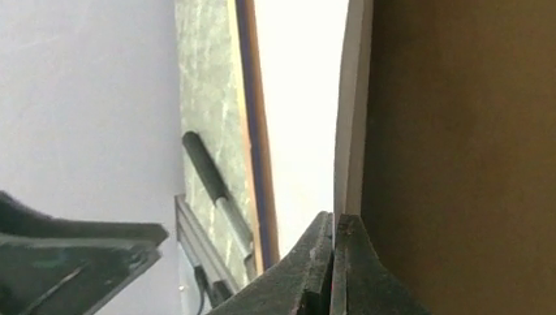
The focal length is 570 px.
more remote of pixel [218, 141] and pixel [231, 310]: pixel [218, 141]
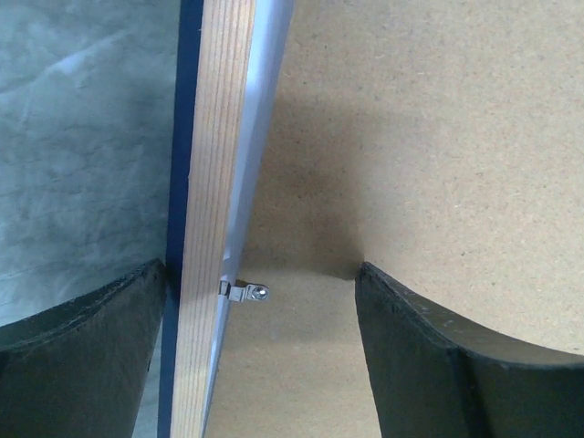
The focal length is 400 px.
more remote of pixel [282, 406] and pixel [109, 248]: pixel [282, 406]
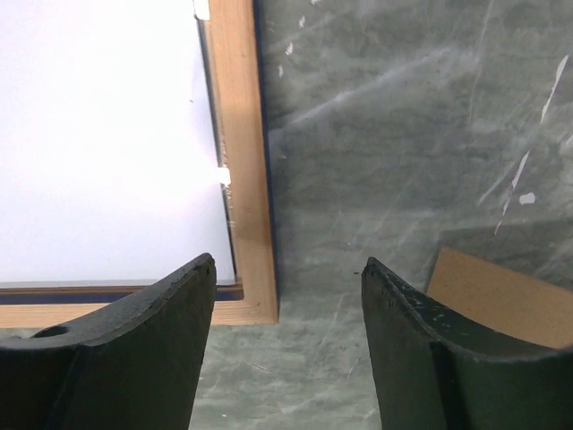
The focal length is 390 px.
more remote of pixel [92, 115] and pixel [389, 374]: pixel [92, 115]
